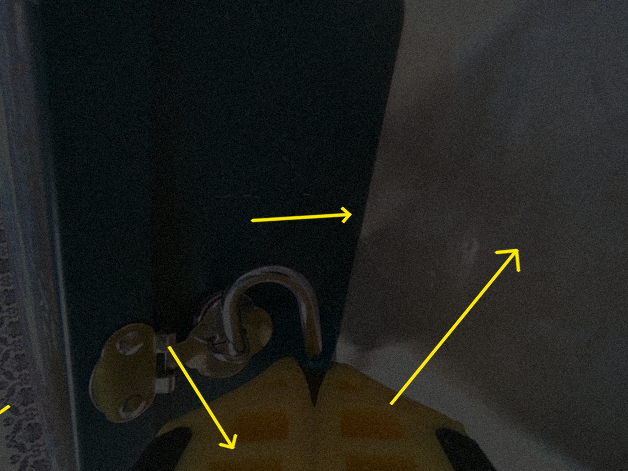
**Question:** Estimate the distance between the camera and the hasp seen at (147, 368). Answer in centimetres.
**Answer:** 8.0 centimetres

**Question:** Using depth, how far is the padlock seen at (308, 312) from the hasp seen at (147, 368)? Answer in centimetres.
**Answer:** 3.6 centimetres

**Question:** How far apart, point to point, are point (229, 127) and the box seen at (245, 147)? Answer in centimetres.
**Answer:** 0.6 centimetres

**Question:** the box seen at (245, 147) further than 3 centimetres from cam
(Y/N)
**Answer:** Y

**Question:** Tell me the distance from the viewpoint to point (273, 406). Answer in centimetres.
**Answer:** 7.2 centimetres

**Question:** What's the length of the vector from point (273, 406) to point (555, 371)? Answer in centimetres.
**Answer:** 5.7 centimetres

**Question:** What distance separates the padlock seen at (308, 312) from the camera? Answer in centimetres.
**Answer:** 8.7 centimetres

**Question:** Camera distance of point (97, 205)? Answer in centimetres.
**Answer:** 6.2 centimetres

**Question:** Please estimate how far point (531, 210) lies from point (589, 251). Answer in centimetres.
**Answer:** 1.3 centimetres

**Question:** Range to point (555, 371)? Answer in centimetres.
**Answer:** 7.7 centimetres

